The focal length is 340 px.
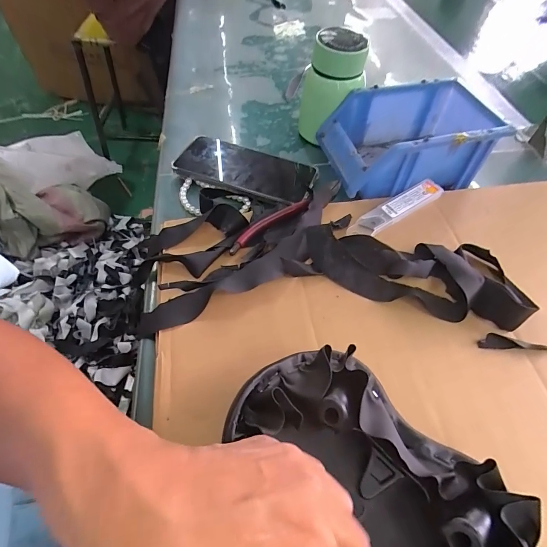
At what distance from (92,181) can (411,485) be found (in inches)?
61.48

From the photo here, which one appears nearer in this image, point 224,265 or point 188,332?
point 188,332

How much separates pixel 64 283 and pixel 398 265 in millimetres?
1059

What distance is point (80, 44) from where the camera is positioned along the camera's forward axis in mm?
1240

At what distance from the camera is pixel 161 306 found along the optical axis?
29.7cm

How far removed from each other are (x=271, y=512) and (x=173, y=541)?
34 mm

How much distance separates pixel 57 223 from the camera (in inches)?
43.31

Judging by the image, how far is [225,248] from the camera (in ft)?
1.059

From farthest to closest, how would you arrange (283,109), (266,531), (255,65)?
(255,65), (283,109), (266,531)

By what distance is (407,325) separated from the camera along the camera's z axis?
287 mm

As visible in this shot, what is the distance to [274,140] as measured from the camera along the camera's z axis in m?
0.469

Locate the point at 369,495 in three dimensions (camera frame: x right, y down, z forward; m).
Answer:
(0.054, 0.126, 0.190)

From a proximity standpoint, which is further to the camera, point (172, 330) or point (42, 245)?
point (42, 245)

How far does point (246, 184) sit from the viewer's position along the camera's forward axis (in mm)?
387

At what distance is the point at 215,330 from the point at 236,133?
32.0 centimetres

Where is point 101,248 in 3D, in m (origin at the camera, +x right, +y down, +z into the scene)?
(-0.633, -0.092, 1.237)

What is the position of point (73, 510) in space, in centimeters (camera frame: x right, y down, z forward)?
(-7.0, 8.3, 11.8)

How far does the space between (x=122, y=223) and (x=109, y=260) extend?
281 mm

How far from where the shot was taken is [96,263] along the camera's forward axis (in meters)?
1.144

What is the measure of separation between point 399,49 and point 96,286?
1107 mm

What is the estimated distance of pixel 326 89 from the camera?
40.8 centimetres

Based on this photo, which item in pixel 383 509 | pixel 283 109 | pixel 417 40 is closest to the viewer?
pixel 383 509

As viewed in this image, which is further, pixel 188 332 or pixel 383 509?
pixel 188 332
